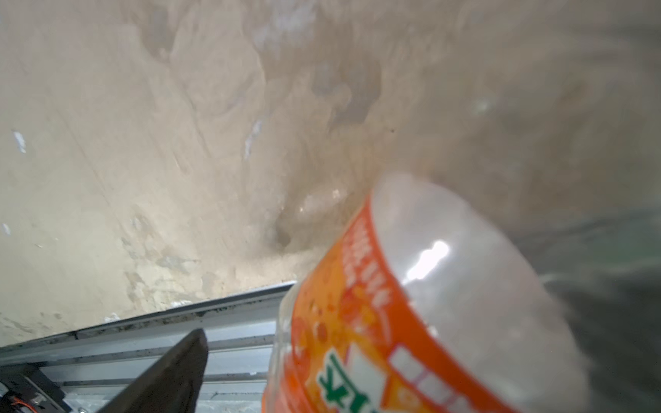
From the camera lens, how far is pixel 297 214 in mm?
105

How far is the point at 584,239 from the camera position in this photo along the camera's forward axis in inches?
3.28

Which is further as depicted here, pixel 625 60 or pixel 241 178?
pixel 241 178

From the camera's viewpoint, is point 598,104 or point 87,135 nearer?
point 598,104

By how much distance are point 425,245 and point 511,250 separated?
34mm

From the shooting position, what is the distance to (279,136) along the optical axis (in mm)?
92

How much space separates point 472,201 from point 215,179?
0.098m

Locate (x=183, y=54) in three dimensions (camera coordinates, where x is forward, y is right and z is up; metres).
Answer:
(0.088, -0.050, 0.049)

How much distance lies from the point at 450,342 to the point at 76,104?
16.5 cm

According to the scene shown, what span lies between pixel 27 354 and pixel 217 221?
354 mm

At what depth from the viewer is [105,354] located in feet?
0.772

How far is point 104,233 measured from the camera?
14.6 cm

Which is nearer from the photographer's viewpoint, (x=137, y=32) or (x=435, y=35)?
(x=435, y=35)

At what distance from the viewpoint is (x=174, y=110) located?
0.098m

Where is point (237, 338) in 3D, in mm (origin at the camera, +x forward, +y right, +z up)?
(164, -58, -77)

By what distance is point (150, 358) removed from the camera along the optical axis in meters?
0.212

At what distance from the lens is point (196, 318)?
0.170m

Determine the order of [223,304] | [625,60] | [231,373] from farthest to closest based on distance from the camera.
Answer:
[231,373], [223,304], [625,60]

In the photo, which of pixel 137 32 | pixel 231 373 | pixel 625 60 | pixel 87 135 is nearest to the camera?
pixel 625 60

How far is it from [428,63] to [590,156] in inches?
1.99

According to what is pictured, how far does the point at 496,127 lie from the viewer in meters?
0.073

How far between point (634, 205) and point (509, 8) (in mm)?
63

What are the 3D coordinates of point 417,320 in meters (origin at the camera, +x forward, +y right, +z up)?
(0.065, 0.022, -0.027)
